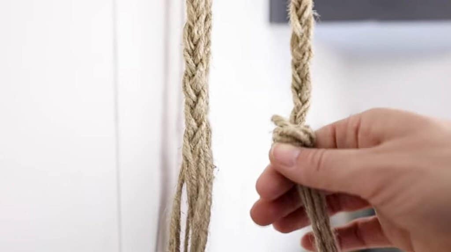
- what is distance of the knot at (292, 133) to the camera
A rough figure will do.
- Looking through the camera, the knot at (292, 133) is about 387 mm away.
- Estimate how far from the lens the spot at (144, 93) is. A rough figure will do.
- The spot at (144, 93) sits 406 mm from the camera.
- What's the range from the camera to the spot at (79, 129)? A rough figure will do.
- Measured from the camera, the spot at (79, 129) is 369 mm away.
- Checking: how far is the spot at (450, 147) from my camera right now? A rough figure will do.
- From where the picture was taken, the spot at (450, 147) is about 362 mm away.
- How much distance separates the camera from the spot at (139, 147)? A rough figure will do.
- The camera's distance to the spot at (139, 147) comes out to 407 mm.
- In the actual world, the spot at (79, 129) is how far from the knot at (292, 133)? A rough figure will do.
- The estimated distance from the knot at (292, 133) to the spot at (79, 129) is 111 mm.
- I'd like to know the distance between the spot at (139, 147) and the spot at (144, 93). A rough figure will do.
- distance from the spot at (139, 147) to the spot at (144, 93) is roughly 30 mm
